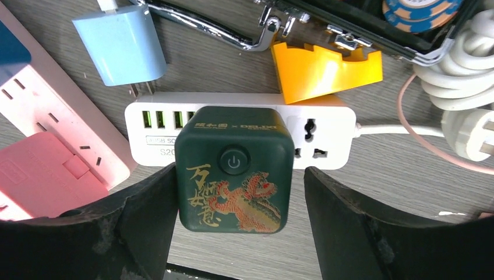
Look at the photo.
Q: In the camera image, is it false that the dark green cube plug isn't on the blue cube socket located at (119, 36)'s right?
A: yes
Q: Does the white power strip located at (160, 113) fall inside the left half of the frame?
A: yes
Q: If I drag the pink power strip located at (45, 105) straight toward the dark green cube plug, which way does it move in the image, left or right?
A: right
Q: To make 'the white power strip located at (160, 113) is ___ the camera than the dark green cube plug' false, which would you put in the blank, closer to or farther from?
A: closer to
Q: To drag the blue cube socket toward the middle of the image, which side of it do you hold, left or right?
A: right
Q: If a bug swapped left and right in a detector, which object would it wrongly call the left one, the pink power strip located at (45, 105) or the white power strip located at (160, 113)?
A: the white power strip
